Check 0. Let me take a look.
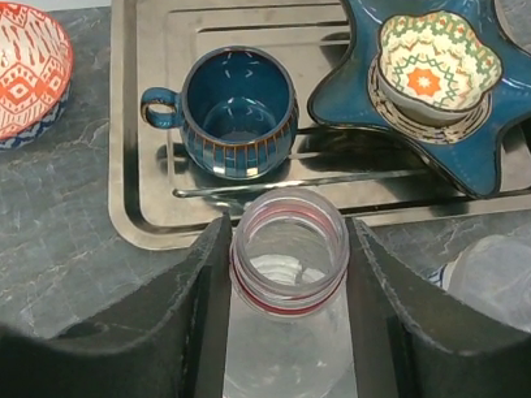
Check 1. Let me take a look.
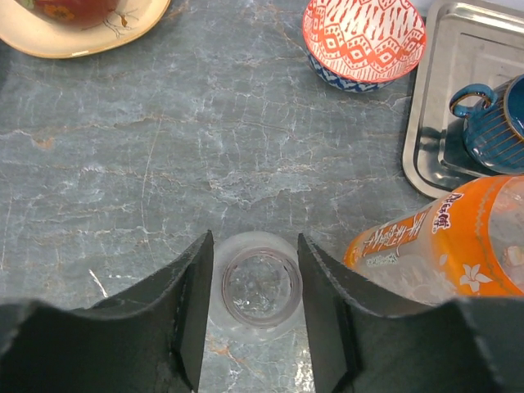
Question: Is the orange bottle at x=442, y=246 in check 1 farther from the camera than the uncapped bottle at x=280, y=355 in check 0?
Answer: No

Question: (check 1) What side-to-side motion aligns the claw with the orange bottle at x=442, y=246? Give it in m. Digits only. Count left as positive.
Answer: -0.083

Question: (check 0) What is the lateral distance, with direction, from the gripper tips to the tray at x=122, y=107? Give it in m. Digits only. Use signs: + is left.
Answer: +0.128

